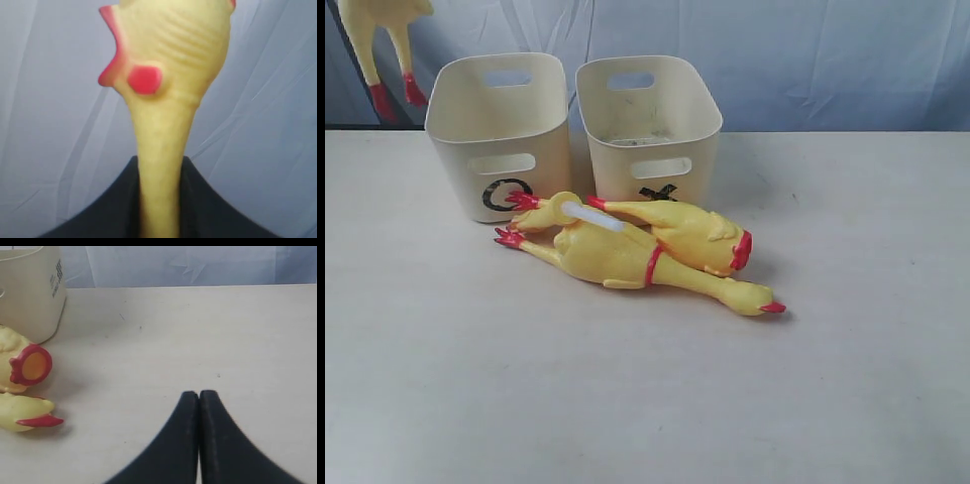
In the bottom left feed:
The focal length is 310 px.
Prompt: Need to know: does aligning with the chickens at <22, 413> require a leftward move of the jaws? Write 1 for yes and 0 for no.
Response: 1

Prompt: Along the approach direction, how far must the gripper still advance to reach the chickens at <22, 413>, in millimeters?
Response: Roughly 178 millimeters ahead of the tips.

